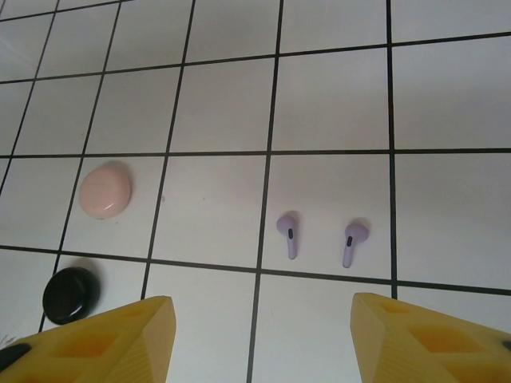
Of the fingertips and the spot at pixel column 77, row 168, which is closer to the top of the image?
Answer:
The spot at pixel column 77, row 168
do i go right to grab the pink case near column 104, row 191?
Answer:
No
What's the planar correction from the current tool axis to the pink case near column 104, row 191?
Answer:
14.0cm to the left; 5.2cm down
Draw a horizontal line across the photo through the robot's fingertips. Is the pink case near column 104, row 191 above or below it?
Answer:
Above
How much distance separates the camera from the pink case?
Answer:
Approx. 28.6cm
